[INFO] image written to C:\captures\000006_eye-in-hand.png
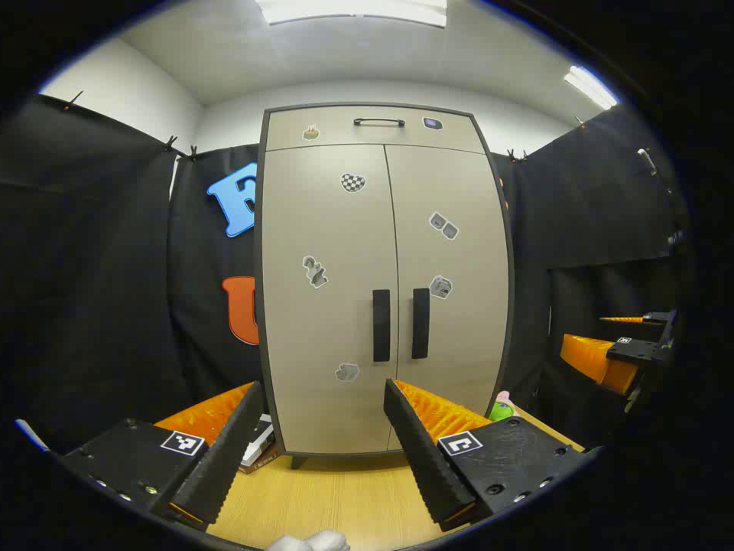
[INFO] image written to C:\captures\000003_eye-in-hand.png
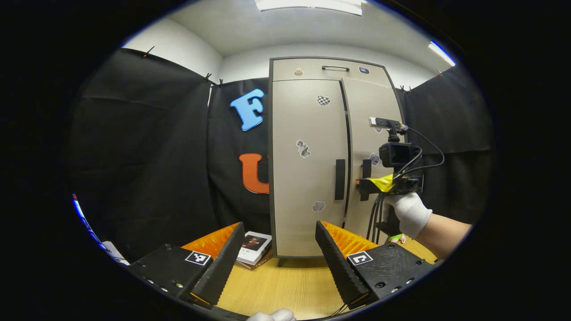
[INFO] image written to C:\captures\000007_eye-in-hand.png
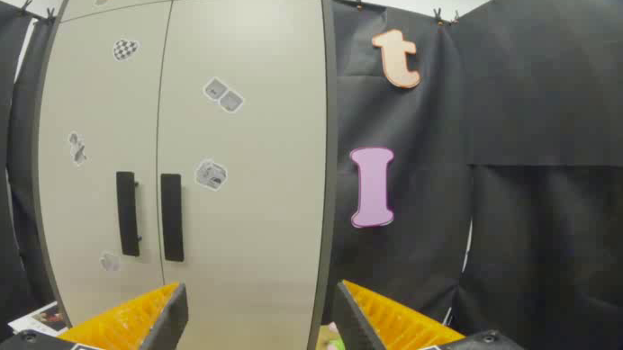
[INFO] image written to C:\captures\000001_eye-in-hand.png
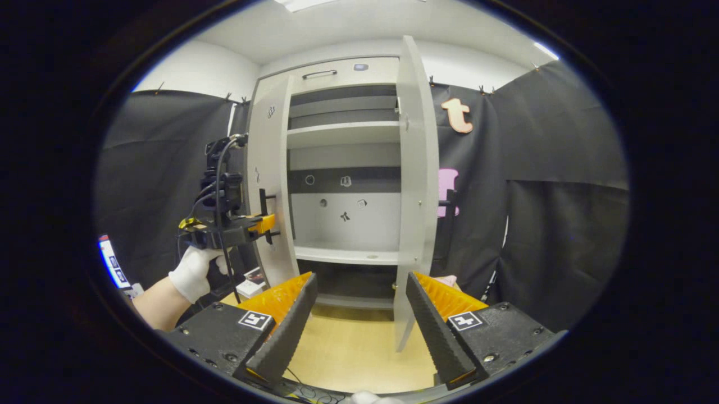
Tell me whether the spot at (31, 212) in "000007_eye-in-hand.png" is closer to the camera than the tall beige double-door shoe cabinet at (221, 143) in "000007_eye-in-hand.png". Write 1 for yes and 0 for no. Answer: 0
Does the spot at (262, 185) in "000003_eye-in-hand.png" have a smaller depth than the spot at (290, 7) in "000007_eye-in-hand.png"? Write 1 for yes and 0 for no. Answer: 0
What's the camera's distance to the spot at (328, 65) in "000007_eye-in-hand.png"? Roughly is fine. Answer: approx. 38cm
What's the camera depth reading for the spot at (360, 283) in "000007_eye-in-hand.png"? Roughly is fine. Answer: approx. 93cm
